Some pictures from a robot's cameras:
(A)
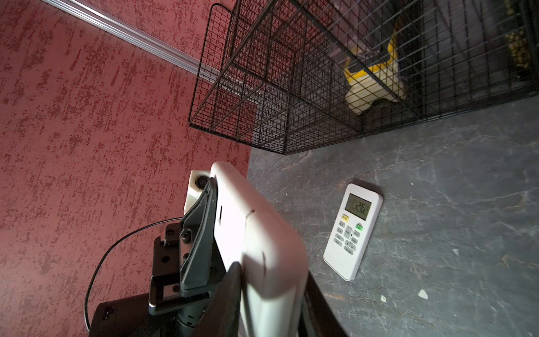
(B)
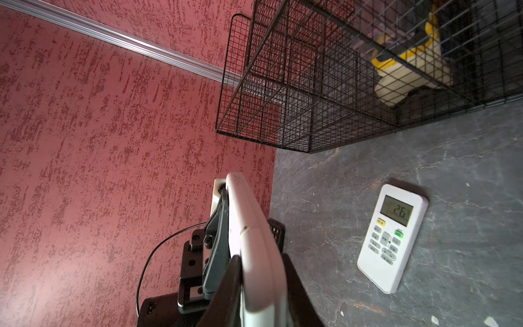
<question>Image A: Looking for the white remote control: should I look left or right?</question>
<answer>right</answer>
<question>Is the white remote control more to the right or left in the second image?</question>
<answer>right</answer>
